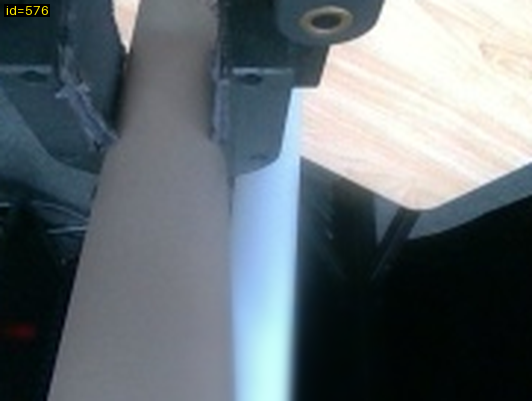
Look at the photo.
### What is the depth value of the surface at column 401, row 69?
49.7 centimeters.

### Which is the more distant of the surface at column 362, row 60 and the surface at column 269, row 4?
The surface at column 362, row 60.

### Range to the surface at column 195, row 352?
7.7 centimeters.

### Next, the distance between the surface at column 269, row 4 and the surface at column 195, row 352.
4.2 centimeters.

